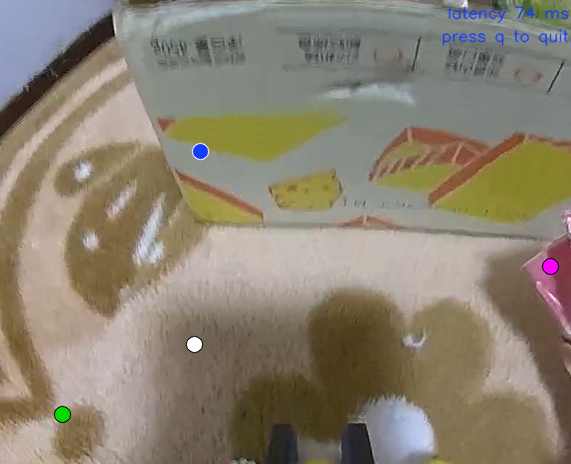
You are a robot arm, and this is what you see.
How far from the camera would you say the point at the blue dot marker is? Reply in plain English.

Looks like 15.3 centimetres.

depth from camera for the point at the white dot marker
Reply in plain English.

The depth is 16.5 centimetres.

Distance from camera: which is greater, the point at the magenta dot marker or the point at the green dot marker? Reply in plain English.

The more distant is the point at the green dot marker.

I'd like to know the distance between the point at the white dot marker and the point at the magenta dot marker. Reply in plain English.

Close to 12.9 centimetres.

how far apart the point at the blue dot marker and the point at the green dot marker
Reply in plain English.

Close to 11.3 centimetres.

